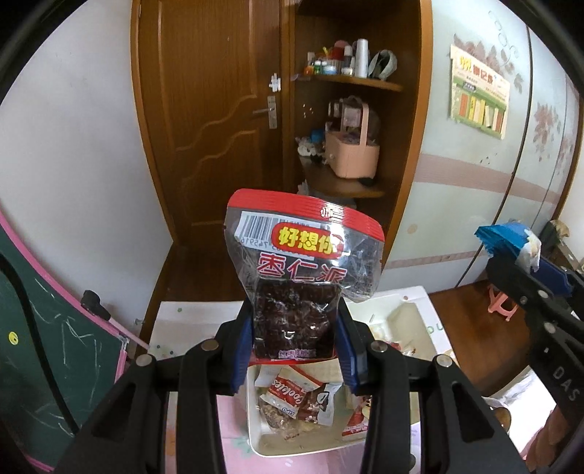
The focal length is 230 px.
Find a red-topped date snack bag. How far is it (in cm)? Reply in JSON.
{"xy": [303, 277], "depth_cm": 9.8}
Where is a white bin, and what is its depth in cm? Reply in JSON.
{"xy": [256, 430], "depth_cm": 24.5}
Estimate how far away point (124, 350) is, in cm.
47.9
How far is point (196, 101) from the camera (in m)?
0.97
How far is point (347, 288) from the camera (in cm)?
10.3
